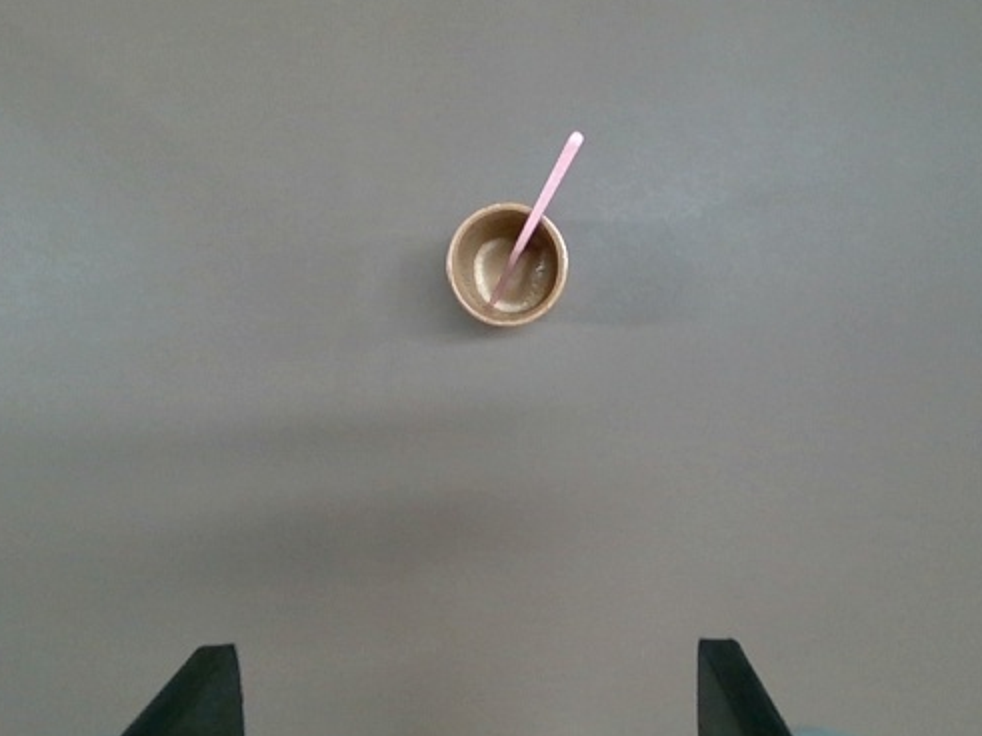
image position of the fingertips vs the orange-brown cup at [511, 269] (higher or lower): Lower.
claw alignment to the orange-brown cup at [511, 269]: Right by 1 cm, up by 9 cm.
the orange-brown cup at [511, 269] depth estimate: 58 cm.
